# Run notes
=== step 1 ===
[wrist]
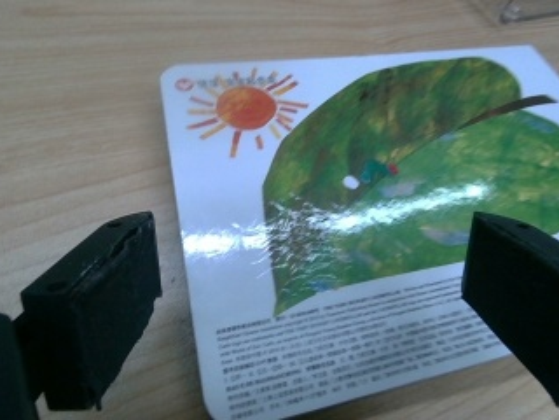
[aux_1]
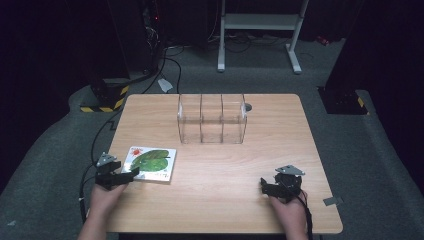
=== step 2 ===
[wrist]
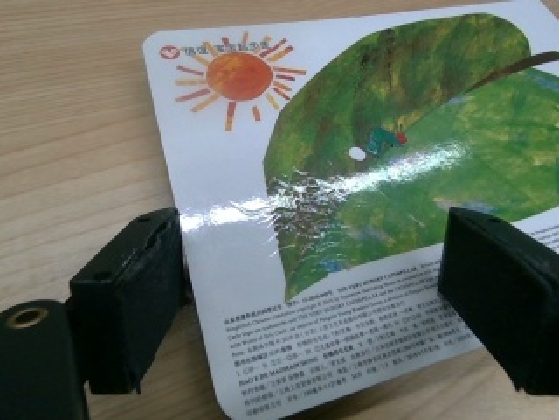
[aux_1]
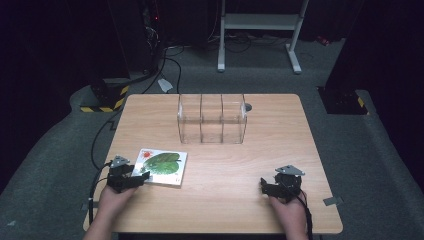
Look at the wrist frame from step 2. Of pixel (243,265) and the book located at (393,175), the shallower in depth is pixel (243,265).
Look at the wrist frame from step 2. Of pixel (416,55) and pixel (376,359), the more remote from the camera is pixel (416,55).
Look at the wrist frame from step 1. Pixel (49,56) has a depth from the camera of 16.1 cm.
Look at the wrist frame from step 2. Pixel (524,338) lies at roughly 6.9 cm from the camera.
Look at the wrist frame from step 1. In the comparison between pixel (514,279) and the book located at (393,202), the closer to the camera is pixel (514,279).
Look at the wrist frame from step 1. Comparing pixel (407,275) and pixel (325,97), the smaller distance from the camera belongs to pixel (407,275).
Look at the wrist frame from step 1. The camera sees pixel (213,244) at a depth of 11.7 cm.
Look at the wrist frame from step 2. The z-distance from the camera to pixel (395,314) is 9.3 cm.
